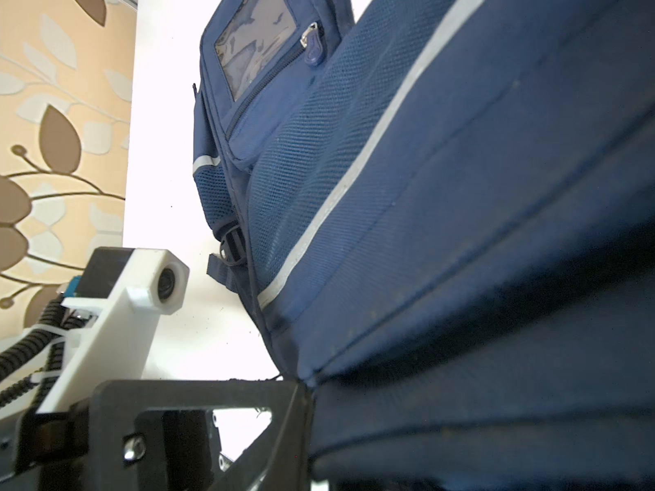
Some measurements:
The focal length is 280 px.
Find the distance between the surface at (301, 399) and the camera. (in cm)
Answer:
about 8.2 centimeters
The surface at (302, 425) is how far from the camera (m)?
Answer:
about 0.074 meters
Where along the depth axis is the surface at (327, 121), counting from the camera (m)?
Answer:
about 0.127 meters
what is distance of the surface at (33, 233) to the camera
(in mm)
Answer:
about 442 millimeters
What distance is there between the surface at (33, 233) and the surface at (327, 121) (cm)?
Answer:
about 58.9 centimeters
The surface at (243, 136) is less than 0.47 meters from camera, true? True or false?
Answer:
true
